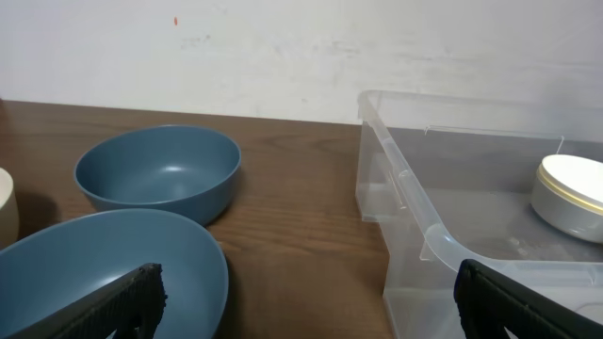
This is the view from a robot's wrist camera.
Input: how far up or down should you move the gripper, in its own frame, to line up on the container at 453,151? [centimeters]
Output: The gripper's vertical error to the container at 453,151, expressed in its own frame, is 8.2 centimetres down.
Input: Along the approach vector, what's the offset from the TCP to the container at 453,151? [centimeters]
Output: I'd say 30.3 centimetres.
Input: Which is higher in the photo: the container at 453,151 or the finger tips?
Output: The container at 453,151 is higher in the photo.
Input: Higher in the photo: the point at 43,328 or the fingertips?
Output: In the photo, the fingertips appear higher than the point at 43,328.
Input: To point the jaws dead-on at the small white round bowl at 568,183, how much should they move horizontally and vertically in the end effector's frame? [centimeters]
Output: It's 30.5 centimetres right and 9.4 centimetres down in the gripper's frame.
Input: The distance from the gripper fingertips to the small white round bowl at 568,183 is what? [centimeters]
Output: That's about 39.7 centimetres.
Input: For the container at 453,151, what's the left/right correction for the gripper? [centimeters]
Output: Probably 19.9 centimetres right.
